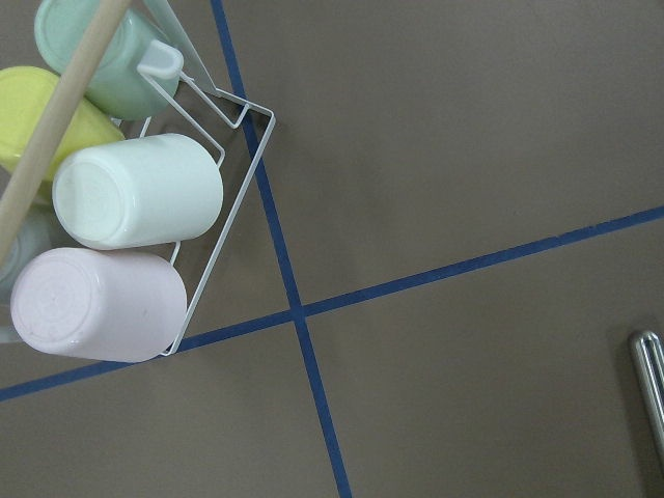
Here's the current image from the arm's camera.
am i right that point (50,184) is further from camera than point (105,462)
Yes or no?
No.
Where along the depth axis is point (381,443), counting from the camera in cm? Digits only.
40.6
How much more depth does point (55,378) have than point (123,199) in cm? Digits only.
14.9
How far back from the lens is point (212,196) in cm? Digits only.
32.7
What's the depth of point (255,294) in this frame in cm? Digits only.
42.0
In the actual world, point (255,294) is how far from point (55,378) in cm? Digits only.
18.7
